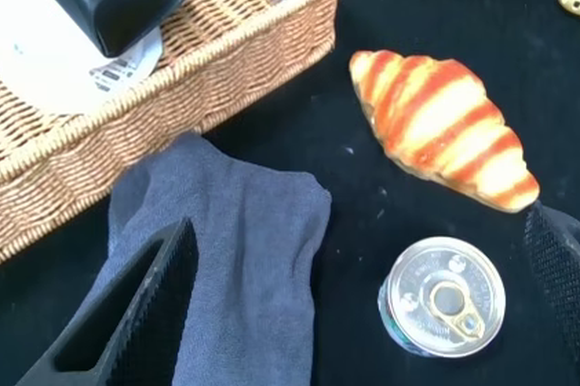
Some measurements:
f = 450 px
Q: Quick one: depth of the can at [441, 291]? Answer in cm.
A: About 25 cm
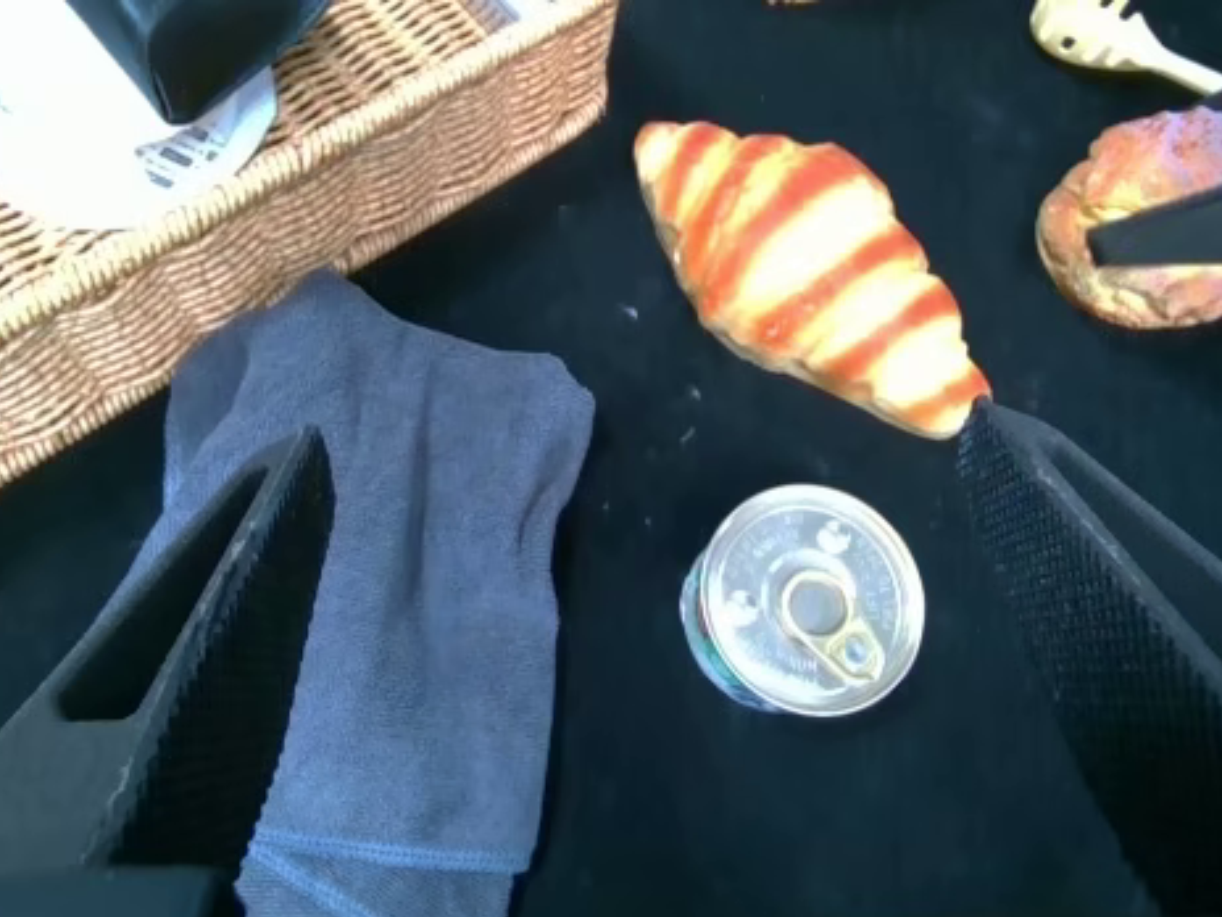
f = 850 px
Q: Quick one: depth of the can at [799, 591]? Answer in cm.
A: About 25 cm
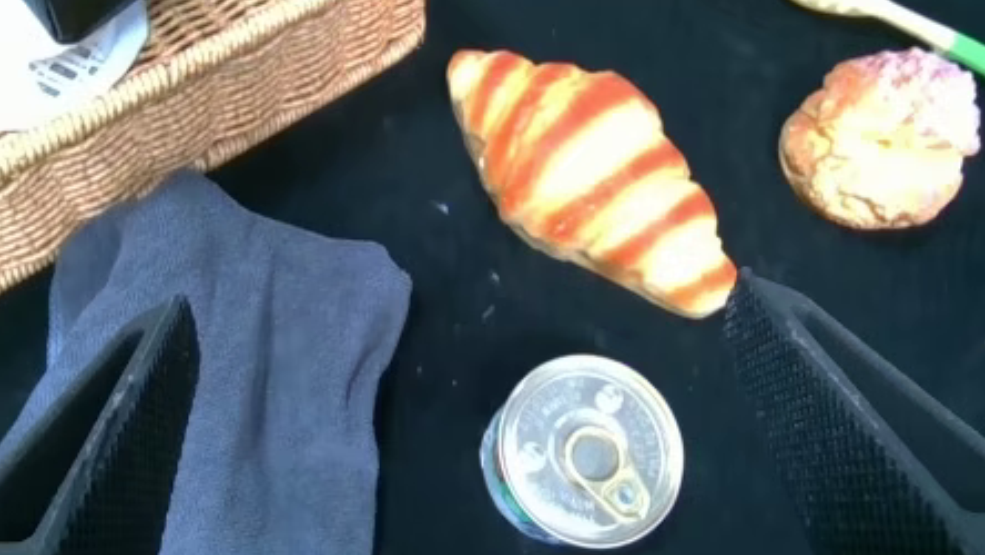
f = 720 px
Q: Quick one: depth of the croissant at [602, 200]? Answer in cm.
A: About 28 cm
